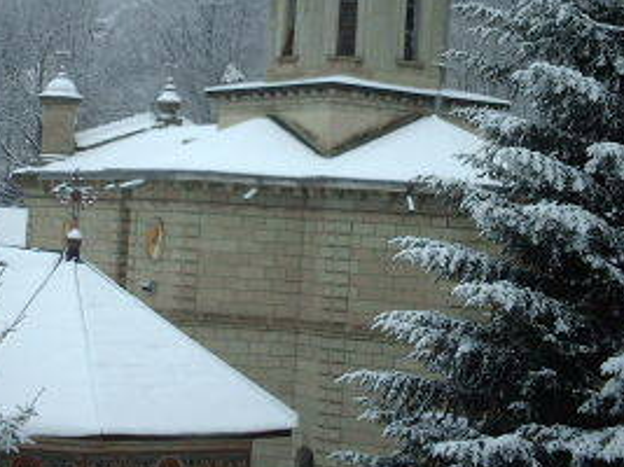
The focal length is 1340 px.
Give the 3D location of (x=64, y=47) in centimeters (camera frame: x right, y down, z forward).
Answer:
(-1152, -864, 6140)

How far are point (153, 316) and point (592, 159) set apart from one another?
6.27 meters

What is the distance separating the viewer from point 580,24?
1387 cm

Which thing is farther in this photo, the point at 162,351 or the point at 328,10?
the point at 328,10

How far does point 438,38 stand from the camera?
23976mm

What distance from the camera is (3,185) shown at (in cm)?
5657

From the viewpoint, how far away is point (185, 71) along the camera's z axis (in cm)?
4812

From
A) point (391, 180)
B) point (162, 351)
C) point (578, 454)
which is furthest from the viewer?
point (391, 180)

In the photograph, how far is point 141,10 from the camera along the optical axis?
63444 millimetres

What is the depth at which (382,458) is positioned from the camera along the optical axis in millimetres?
14713

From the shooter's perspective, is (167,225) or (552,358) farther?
(167,225)

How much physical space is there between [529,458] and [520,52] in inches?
170

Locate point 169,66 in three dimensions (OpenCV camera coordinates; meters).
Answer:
(-5.20, -6.10, 48.52)

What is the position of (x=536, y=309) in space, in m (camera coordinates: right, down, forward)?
(2.20, 0.74, 13.58)

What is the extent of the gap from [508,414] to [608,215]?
2.29 meters

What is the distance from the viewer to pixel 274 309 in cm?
2189

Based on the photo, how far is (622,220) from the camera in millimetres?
14162

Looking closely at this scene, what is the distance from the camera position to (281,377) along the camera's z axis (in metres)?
21.8

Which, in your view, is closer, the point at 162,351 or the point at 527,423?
the point at 527,423

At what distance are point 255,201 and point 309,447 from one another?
157 inches

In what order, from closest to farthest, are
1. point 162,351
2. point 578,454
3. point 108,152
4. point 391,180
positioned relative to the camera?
point 578,454 < point 162,351 < point 391,180 < point 108,152

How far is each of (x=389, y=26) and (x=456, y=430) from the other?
35.4 feet

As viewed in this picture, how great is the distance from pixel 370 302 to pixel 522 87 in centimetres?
793
